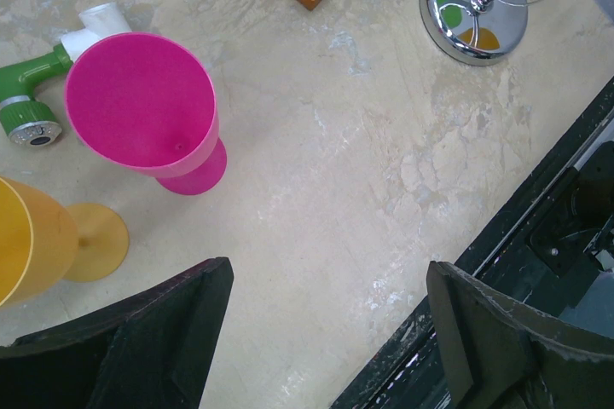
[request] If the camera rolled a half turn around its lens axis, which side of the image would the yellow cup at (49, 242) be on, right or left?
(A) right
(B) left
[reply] A
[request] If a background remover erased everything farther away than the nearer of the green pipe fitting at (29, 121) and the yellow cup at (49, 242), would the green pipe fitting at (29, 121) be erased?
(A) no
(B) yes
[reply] B
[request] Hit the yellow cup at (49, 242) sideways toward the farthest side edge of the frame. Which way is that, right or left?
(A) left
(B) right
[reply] B
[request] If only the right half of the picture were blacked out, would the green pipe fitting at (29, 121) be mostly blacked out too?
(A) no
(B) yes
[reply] A
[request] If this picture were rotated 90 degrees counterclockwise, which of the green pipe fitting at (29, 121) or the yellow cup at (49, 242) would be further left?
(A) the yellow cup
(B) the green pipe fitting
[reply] B
